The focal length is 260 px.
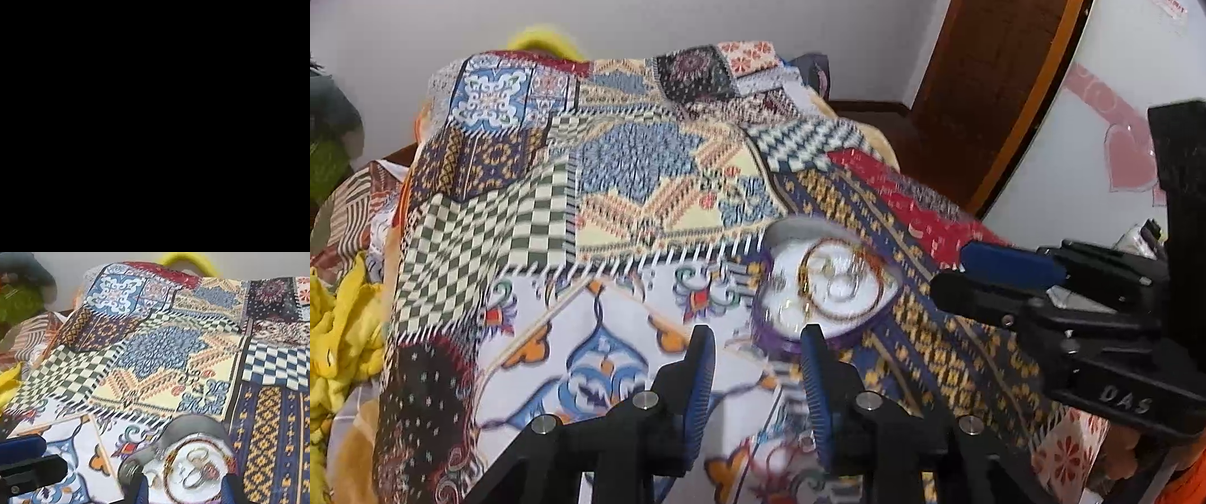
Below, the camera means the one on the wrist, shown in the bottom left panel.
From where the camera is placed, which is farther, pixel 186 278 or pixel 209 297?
pixel 186 278

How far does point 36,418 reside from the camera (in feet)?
0.99

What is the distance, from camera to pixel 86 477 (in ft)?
0.82

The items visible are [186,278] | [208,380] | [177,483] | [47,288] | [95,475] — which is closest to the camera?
[177,483]

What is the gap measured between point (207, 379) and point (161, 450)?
0.382 ft

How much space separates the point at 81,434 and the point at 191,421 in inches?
5.27

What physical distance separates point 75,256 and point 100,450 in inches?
62.37

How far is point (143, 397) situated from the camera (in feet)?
1.02

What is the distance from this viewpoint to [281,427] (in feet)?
0.75

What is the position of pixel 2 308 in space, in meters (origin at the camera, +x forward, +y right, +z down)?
(1.428, -0.967, -0.472)

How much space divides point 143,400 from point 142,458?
3.75 inches

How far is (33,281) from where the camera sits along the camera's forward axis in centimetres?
158.2

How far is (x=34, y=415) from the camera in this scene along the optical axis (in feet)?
1.00

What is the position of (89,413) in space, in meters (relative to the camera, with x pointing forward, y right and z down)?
(0.314, -0.081, 0.042)

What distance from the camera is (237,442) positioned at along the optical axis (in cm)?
23.4

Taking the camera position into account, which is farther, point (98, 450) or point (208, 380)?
point (208, 380)

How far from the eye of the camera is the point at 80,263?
1.55 m

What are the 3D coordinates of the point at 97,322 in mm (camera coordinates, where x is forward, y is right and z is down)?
(604, -138, -133)

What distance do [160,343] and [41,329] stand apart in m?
0.85

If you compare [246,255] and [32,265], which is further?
[32,265]

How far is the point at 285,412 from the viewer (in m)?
0.24

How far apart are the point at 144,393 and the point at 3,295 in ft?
5.13

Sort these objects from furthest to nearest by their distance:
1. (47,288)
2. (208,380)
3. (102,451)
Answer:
(47,288) → (208,380) → (102,451)
